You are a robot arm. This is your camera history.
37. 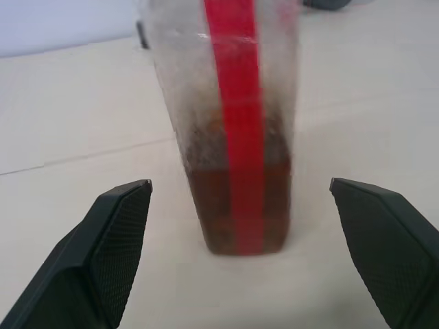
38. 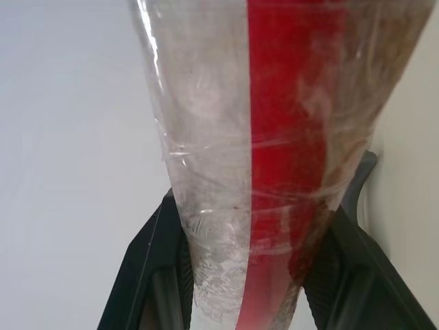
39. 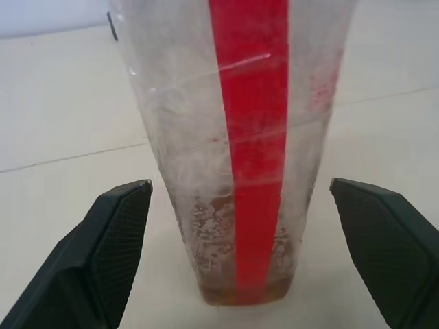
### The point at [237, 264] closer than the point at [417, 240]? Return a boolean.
False

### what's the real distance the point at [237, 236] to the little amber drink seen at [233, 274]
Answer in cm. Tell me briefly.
roughly 2.4 centimetres

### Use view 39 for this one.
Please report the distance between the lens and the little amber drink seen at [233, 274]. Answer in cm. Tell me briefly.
Approximately 10.3 centimetres.

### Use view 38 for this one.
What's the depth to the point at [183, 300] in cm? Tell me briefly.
Around 7.0 centimetres.

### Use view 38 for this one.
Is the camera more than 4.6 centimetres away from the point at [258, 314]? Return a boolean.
True

